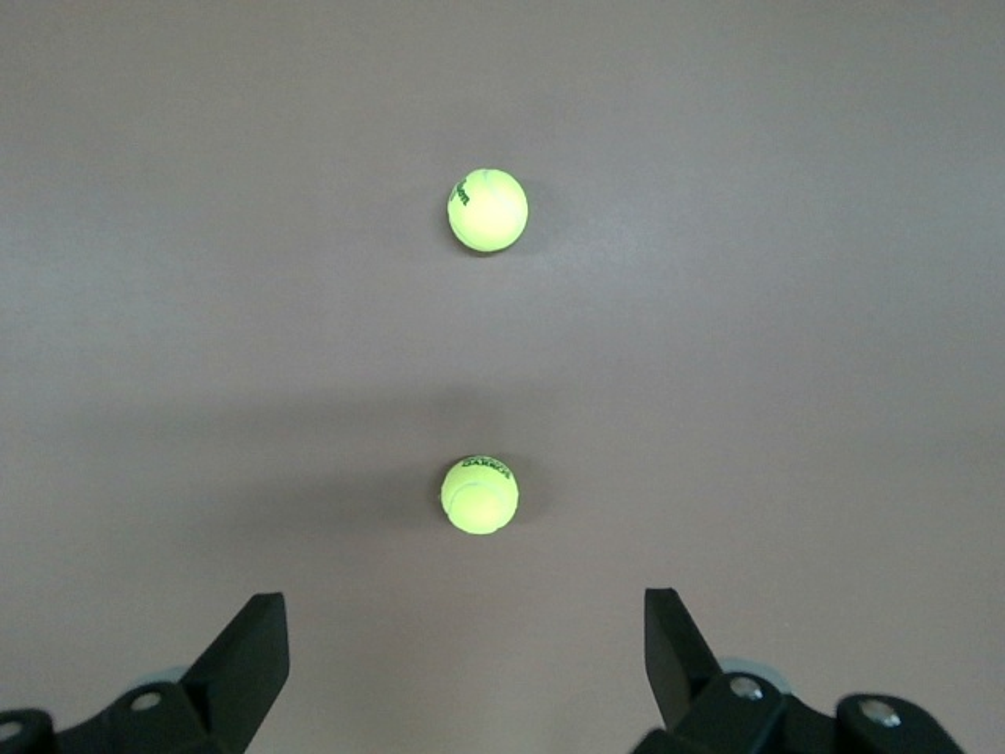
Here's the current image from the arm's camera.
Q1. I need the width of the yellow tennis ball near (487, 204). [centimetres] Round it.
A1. 6

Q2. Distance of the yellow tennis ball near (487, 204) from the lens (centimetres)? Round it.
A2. 49

